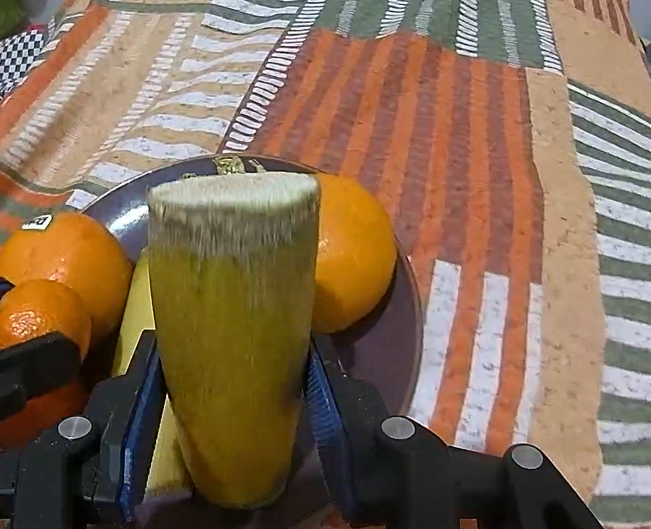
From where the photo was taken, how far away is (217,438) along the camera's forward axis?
0.104 metres

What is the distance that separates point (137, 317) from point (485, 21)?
1.096ft

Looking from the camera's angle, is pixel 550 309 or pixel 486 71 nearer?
pixel 550 309

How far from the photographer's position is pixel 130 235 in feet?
0.684

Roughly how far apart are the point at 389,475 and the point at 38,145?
0.306 meters

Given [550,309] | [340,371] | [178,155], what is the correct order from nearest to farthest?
[340,371]
[550,309]
[178,155]

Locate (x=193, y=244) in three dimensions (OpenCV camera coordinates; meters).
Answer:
(-0.024, -0.004, 0.079)

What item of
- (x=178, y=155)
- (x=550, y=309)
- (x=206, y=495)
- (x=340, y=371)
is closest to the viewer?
(x=340, y=371)

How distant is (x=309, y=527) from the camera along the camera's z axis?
0.140 m

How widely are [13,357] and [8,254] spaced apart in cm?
8.3

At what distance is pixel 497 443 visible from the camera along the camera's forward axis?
0.153 metres

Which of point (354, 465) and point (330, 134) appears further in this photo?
point (330, 134)

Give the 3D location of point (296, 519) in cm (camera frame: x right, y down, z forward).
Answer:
(-0.6, 8.6, 13.2)

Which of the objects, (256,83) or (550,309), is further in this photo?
(256,83)

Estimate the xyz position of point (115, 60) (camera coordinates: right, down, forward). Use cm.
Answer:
(-16.6, -16.9, 30.3)

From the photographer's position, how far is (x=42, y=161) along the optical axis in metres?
0.261

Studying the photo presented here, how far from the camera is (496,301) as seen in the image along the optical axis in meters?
0.188

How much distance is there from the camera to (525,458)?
0.243 ft

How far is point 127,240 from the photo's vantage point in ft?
0.681

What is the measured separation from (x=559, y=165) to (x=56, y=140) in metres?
0.340

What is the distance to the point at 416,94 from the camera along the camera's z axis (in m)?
0.269

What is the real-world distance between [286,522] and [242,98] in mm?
241

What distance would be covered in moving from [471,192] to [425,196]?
26mm
